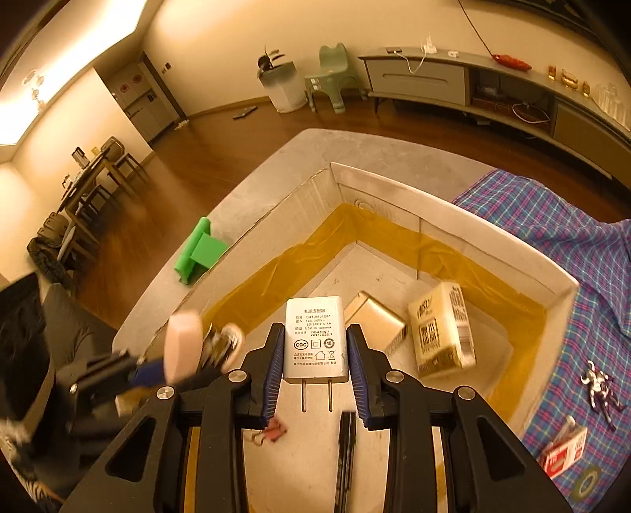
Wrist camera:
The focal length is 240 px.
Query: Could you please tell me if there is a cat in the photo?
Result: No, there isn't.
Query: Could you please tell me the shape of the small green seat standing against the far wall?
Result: It is shaped like a small chair with a backrest and legs.
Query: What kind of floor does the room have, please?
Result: A brown, wood-look floor.
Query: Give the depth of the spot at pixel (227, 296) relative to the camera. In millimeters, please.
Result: 202
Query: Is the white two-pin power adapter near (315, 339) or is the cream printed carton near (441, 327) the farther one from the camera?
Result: cream printed carton
